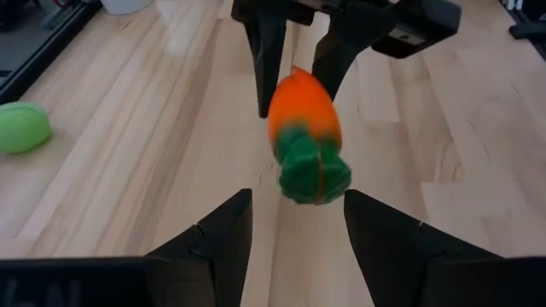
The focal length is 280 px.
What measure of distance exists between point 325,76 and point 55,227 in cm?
29.5

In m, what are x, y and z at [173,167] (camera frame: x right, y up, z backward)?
(-0.112, -0.013, -0.305)

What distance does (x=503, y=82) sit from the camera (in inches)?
13.74

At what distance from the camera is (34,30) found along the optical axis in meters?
2.222

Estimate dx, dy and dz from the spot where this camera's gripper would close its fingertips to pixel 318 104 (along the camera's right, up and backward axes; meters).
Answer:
(0.011, 0.044, -0.025)

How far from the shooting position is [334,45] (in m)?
0.173

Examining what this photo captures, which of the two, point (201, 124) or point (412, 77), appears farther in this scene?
point (412, 77)

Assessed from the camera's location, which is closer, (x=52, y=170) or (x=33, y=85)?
(x=52, y=170)

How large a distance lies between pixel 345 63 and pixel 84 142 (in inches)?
12.75

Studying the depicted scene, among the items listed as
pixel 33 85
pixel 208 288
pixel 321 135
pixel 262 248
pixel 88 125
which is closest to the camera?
pixel 208 288

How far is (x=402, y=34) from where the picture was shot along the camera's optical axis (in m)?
0.188

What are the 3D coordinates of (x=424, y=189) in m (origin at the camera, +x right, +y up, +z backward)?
(0.147, -0.033, -0.269)

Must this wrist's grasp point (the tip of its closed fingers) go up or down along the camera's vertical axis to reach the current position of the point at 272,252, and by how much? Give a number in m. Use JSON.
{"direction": "down", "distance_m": 0.066}

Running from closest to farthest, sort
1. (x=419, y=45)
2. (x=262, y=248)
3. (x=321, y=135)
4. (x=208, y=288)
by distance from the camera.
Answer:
1. (x=208, y=288)
2. (x=321, y=135)
3. (x=419, y=45)
4. (x=262, y=248)

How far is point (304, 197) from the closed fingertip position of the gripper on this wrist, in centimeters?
0.9

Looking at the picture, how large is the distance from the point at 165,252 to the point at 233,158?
24.9cm

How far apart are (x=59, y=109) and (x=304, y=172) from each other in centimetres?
41.0

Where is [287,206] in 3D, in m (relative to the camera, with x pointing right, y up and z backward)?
(0.013, -0.049, -0.269)

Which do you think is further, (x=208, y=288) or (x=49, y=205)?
(x=49, y=205)

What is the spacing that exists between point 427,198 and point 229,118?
233 mm

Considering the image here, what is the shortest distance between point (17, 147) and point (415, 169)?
44.7 cm

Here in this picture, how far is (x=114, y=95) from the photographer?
15.06 inches

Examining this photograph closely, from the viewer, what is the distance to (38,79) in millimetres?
418

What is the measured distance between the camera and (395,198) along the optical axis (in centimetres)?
26.6

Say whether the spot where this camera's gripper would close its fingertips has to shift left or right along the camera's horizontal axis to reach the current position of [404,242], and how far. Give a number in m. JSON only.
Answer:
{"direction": "right", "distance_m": 0.021}

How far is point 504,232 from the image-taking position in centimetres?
24.1

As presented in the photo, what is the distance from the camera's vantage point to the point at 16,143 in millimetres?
316
